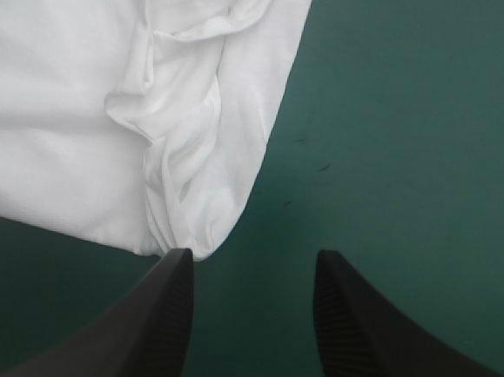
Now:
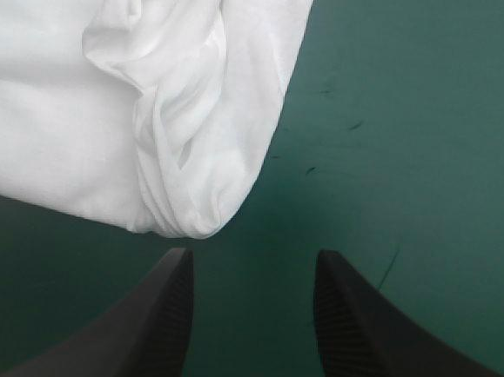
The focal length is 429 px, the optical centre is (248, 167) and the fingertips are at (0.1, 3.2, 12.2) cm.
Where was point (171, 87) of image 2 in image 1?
[176, 139]
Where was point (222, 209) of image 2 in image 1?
[214, 236]
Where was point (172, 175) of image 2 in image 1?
[175, 209]
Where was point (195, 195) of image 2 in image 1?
[192, 225]
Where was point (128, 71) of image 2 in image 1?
[140, 125]
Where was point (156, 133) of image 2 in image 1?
[163, 176]
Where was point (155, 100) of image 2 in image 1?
[163, 150]
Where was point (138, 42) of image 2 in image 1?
[149, 100]
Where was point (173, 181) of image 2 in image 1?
[176, 215]
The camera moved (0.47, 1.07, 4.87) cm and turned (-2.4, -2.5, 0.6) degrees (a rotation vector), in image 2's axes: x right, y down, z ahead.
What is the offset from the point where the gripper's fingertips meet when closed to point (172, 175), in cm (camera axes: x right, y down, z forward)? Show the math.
Match in image 1: (175, 209)
Lens distortion: small
With the camera's turn undone = (175, 209) rotated by (2.4, 2.5, -0.6) degrees = (195, 191)
Shift in x = 195 − 172 = 23 px
Pixels from centre = 195 − 248 = -53 px
Depth = (focal length × move right − pixels from centre × move ahead) / shift = (429 × 0.47 − (-53) × 4.87) / 23 = (201.63 − (-258.11)) / 23 = 459.74 / 23 = 20.0 cm
Right of the camera = (x − centre x) × depth / focal length = (172 − 248) × 20.0 / 429 = -3.5 cm
Down from the camera = (y − centre y) × depth / focal length = (175 − 167) × 20.0 / 429 = 0.4 cm
From the fingertips = (right, down, depth) − fingertips = (-3.5, 0.4, 20.0) − (0.1, 3.2, 12.2) = (-3.6, -2.8, 7.8) cm
Between the fingers? no
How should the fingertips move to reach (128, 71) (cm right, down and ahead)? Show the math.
Match in image 1: (140, 125)
Lens distortion: small
With the camera's turn undone = (140, 125) rotated by (2.4, 2.5, -0.6) degrees = (159, 108)
Shift in y = 108 − 71 = 37 px
Pixels from centre = 108 − 167 = -59 px
Depth = (focal length × move down − pixels from centre × move ahead) / shift = (429 × 1.07 − (-59) × 4.87) / 37 = (459.03 − (-287.33)) / 37 = 746.36 / 37 = 20.2 cm
Right of the camera = (x − centre x) × depth / focal length = (128 − 248) × 20.2 / 429 = -5.7 cm
Down from the camera = (y − centre y) × depth / focal length = (71 − 167) × 20.2 / 429 = -4.5 cm
From the fingertips = (right, down, depth) − fingertips = (-5.7, -4.5, 20.2) − (0.1, 3.2, 12.2) = (-5.8, -7.7, 8.0) cm
Between the fingers? no
